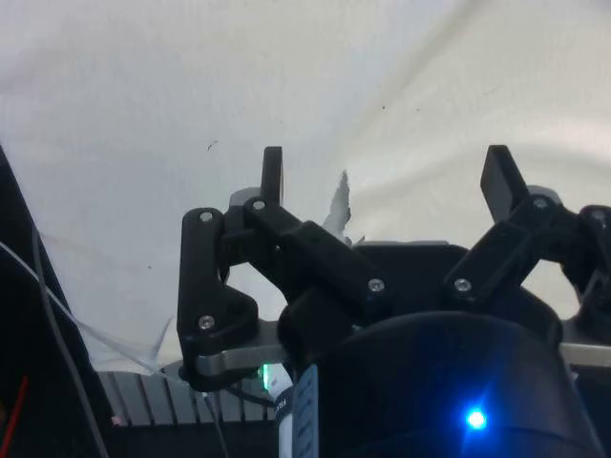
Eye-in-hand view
> Range to the spot at pixel [405, 93] (millimetres)?
591 millimetres.
> how far apart the spot at pixel [175, 72] and the spot at pixel [426, 66]
In millimetres, please.
245 millimetres.
> Depth to the spot at pixel [69, 163], please. In millimetres, please.
643 millimetres.
> How much is the distance from the spot at pixel [212, 113] to the spot at pixel [405, 93] (millimetres)?
199 millimetres.
> nearer the camera? the spot at pixel [74, 260] or the spot at pixel [175, 72]
The spot at pixel [175, 72].
